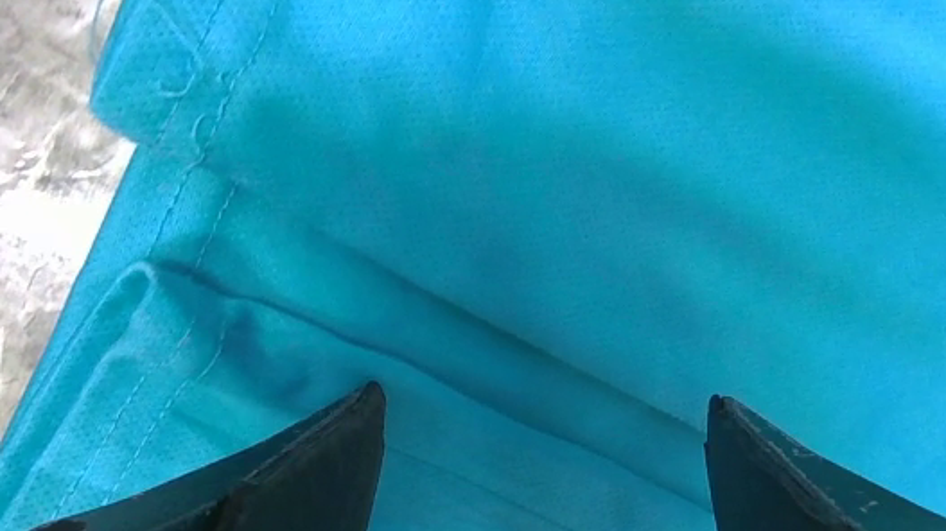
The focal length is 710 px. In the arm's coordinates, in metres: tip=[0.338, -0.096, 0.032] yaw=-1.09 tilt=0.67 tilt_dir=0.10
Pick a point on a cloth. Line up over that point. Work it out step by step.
Cloth: at (564, 165)
Where the gripper would land: (524, 376)
Offset right in the image: about 0.009 m
Offset up in the image: about 0.049 m
Image right, in the arm's axes = (cos(yaw), sin(yaw)) = (cos(-1.09), sin(-1.09)) = (0.462, -0.887)
Image up, in the arm's axes = (-sin(yaw), cos(yaw)) = (0.887, 0.462)
Move = offset right * image right + offset up * image up = 0.009 * (0.462, -0.887) + 0.049 * (0.887, 0.462) = (0.048, 0.015) m
Goal = tip + move = (0.338, -0.096) + (0.048, 0.015) = (0.386, -0.081) m
Length of the move = sqrt(0.048^2 + 0.015^2) = 0.050 m
Lined up to begin with (within 0.02 m)? 0.050 >= 0.02, so no
